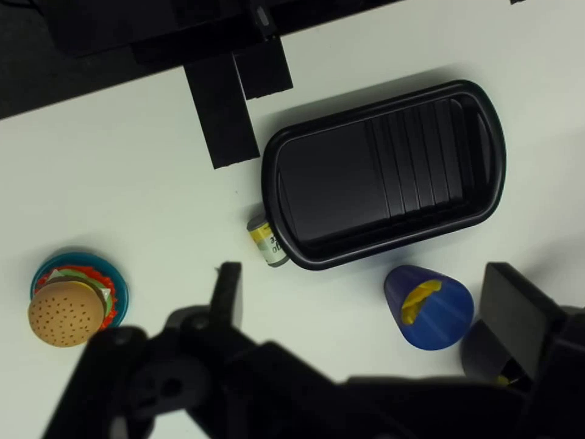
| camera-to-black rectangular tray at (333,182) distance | 483 millimetres |
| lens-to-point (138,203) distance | 467 millimetres |
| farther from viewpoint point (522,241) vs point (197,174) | point (522,241) |
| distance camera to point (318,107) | 473 millimetres |
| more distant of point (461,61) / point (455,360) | point (455,360) |
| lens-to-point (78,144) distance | 446 millimetres |
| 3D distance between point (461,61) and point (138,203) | 375 millimetres |
